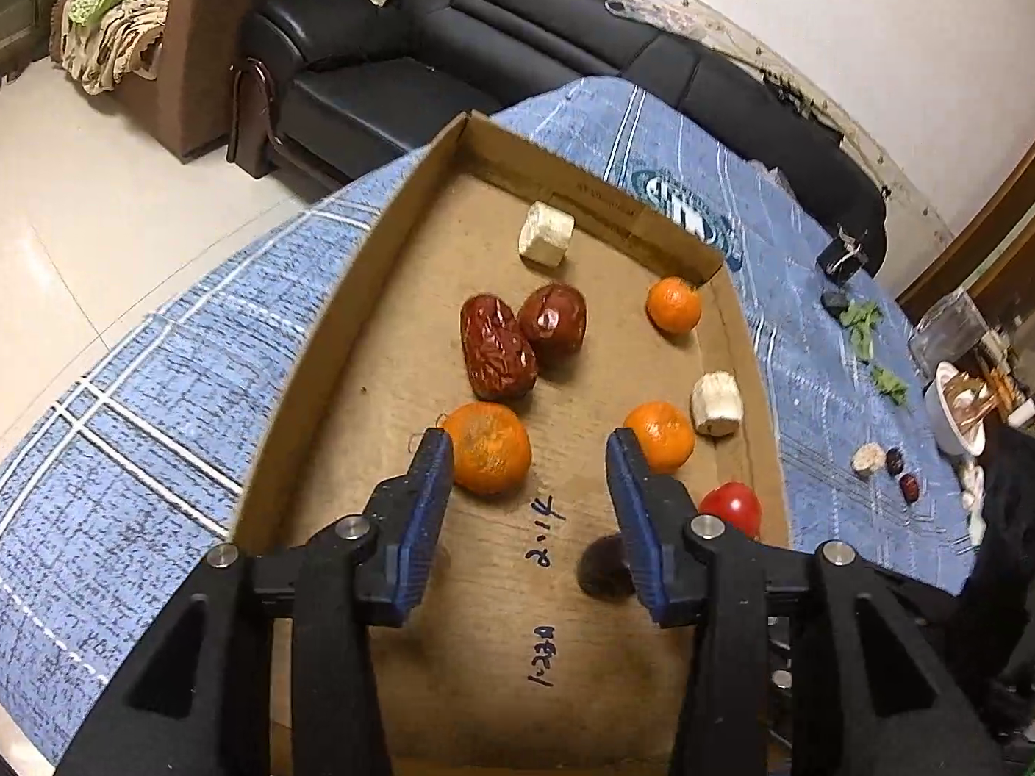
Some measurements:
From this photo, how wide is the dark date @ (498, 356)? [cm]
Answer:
2.5 centimeters
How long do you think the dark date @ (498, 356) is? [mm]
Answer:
42 millimeters
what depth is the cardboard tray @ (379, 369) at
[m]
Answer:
0.165 meters
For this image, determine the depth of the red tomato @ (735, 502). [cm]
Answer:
17.6 centimeters
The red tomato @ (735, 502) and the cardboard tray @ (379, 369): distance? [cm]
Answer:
16.2 centimeters
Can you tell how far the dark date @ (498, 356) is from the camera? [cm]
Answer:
16.4 centimeters
